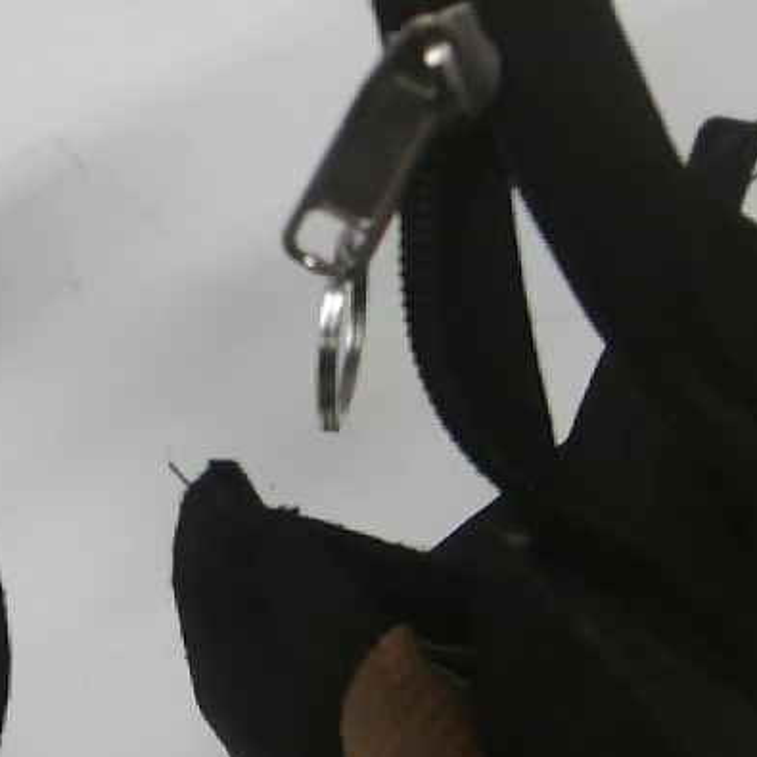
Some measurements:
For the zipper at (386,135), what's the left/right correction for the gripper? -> Probably 13 mm to the right.
